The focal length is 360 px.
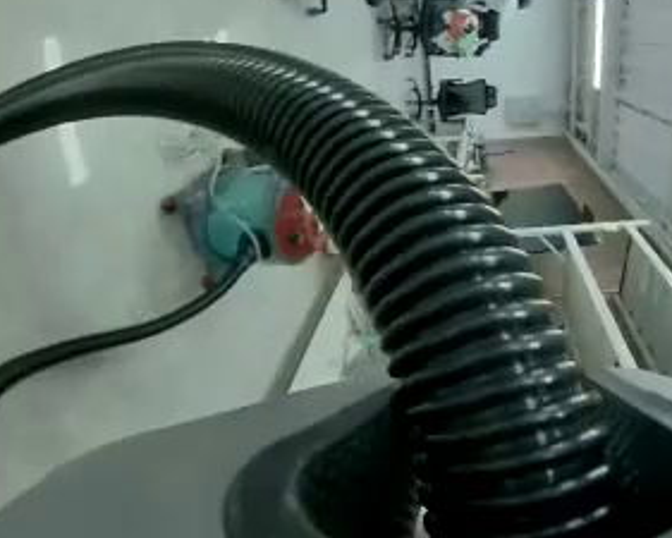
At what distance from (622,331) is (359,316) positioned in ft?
5.53

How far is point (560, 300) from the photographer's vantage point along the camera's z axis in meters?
2.28

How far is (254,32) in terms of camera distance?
1.47 m

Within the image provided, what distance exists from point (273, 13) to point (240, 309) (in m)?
1.32

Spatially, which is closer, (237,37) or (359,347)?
(237,37)

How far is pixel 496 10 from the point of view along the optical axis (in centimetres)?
296.4

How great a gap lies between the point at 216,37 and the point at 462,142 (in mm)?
3154

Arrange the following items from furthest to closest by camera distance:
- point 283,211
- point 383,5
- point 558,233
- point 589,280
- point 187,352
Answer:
1. point 383,5
2. point 558,233
3. point 589,280
4. point 187,352
5. point 283,211

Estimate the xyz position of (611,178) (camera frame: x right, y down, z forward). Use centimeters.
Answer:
(331.1, -106.1, 348.3)

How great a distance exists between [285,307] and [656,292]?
6.477 ft

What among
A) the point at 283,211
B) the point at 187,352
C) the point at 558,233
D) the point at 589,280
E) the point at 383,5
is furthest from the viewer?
the point at 383,5

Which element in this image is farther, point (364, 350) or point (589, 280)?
point (364, 350)

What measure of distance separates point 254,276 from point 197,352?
1.401 feet

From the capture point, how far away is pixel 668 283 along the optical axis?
1277 mm

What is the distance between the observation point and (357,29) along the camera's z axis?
259.8 centimetres

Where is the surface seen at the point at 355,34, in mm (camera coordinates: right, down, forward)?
(17, -1781, 2549)

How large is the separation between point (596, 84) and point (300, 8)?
4.09 meters

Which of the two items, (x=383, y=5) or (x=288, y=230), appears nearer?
(x=288, y=230)

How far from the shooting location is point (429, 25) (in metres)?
3.10

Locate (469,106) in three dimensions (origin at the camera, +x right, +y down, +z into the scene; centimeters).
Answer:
(173.9, -228.4, 452.8)

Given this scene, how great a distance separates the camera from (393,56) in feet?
11.35

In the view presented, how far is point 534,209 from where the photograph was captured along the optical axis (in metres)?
2.73

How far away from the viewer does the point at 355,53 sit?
2.62m
